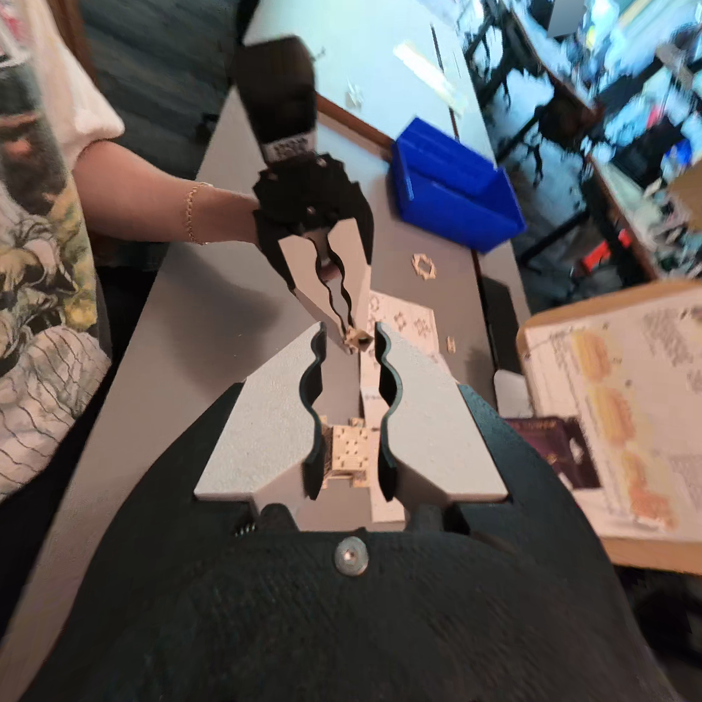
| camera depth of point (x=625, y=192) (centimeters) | 177 |
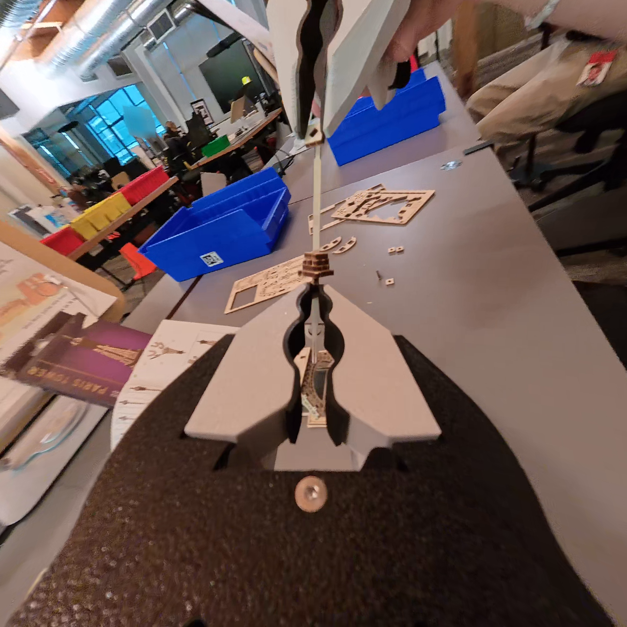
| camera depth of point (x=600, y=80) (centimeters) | 69 |
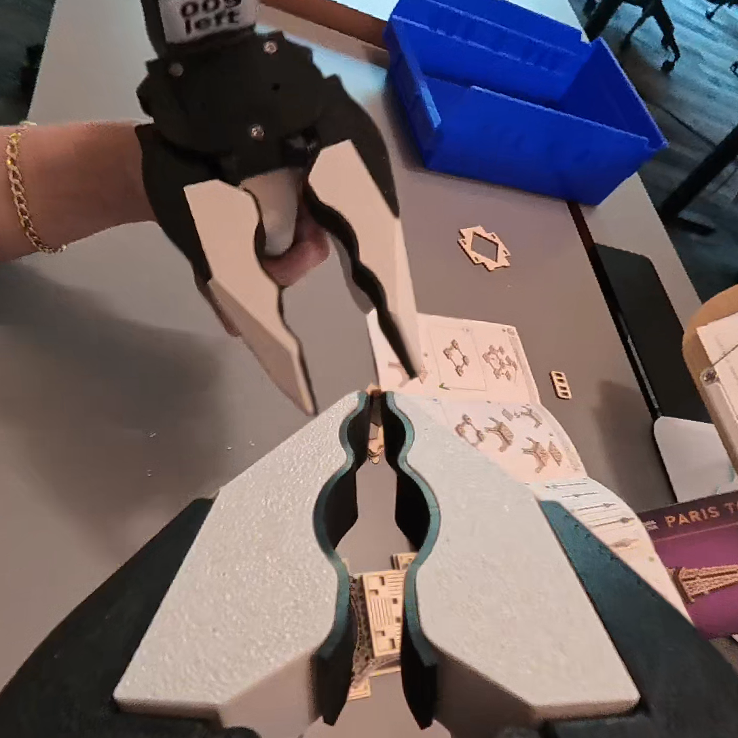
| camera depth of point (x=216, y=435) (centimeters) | 37 |
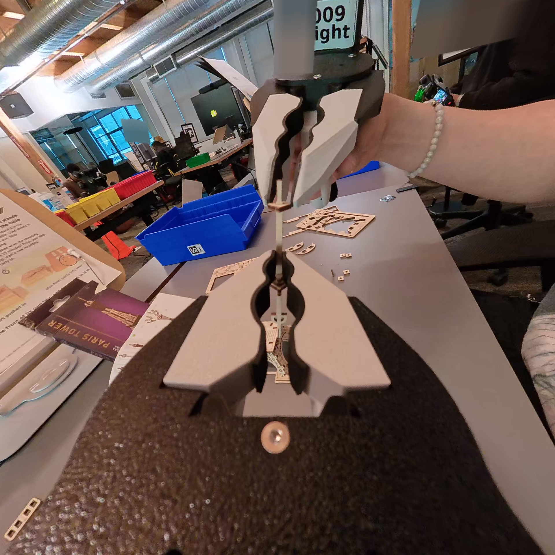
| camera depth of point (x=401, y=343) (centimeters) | 8 |
